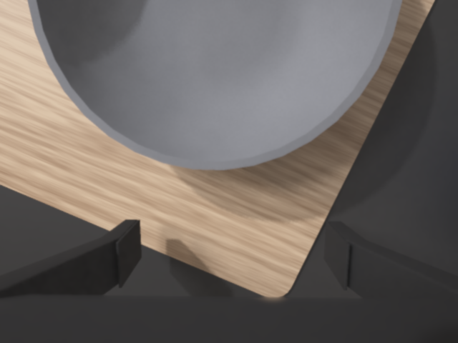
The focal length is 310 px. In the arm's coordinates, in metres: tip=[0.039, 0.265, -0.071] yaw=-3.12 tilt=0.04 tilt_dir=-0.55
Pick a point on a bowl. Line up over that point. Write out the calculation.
Bowl: at (213, 71)
Where the gripper would land: (233, 229)
Offset right in the image ~ -0.009 m
Offset up in the image ~ 0.069 m
Image right, in the arm's axes = (cos(yaw), sin(yaw)) = (cos(-3.12), sin(-3.12)) = (-1.000, -0.022)
Image up, in the arm's axes = (-sin(yaw), cos(yaw)) = (0.022, -1.000)
Move = offset right * image right + offset up * image up = -0.009 * (-1.000, -0.022) + 0.069 * (0.022, -1.000) = (0.011, -0.069) m
Goal = tip + move = (0.039, 0.265) + (0.011, -0.069) = (0.050, 0.196) m
Distance to move = sqrt(0.011**2 + (-0.069)**2) = 0.070 m
Lined up before the move (within 0.02 m)? 0.070 >= 0.02, so no
